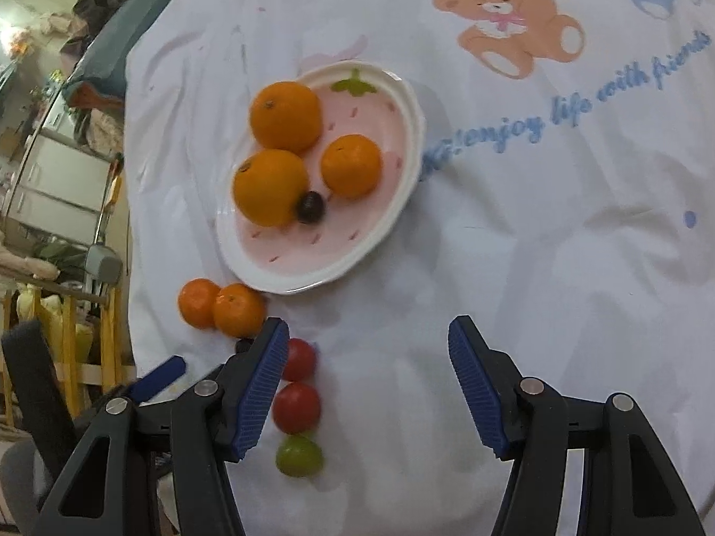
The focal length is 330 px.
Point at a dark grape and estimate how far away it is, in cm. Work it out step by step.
Pixel: (311, 206)
Opposite edges: (304, 223), (319, 193)
Span in pixels = √((319 − 304)² + (223 − 193)²) = 34 px
True span ≈ 2.4 cm
Distance = focal length × true span ÷ span in pixels = 330 × 2.4 ÷ 34 = 23.3 cm
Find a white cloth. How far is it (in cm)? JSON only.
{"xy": [542, 259], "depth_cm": 16.1}
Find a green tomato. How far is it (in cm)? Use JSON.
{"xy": [299, 457], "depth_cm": 17.8}
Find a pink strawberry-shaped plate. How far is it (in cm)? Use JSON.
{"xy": [366, 237], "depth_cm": 20.3}
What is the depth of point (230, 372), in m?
0.08
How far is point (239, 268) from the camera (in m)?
0.24
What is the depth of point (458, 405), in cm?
15.4
